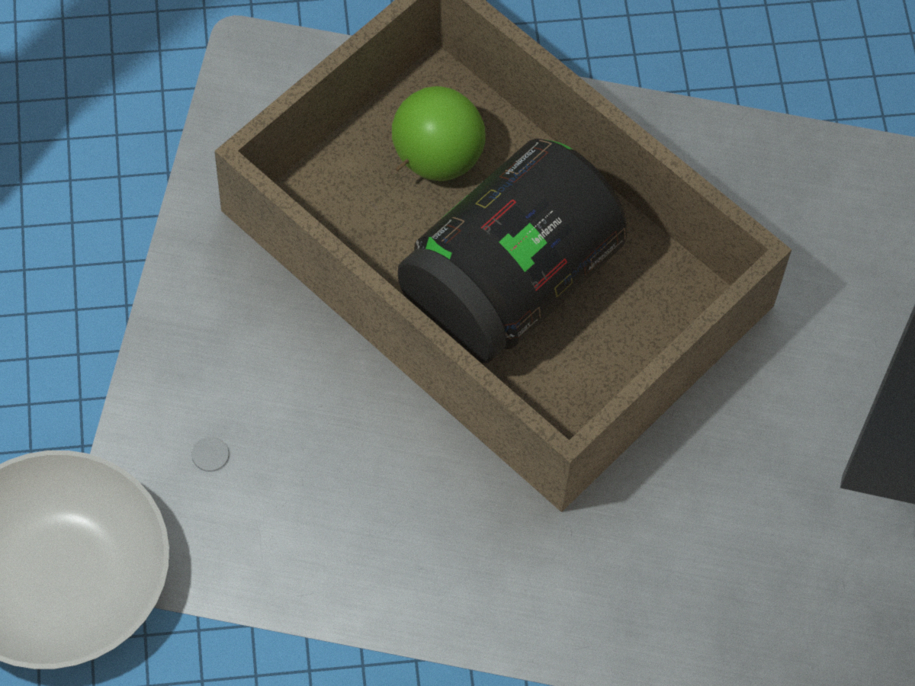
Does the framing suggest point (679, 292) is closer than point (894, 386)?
No

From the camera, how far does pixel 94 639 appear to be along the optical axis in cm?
144.5

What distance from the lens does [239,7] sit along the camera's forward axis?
1.66m

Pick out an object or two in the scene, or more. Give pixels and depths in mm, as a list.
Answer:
- jar [515, 248]: 1482 mm

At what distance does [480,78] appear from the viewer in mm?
1637

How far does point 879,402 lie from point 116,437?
0.48m

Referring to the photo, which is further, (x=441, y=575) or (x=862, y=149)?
(x=862, y=149)

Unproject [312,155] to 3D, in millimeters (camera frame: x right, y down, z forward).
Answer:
(-95, -122, 1607)

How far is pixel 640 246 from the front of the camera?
1.58m

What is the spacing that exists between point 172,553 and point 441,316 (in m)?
0.22

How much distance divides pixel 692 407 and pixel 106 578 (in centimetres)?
37.7

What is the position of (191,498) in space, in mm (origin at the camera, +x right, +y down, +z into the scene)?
(-162, 95, 1499)

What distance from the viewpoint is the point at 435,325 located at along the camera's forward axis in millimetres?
1473

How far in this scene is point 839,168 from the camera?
5.310 ft

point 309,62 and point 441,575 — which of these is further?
point 309,62

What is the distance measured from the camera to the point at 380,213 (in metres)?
1.59

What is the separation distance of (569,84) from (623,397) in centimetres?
22.0

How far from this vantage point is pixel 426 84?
163.4 centimetres
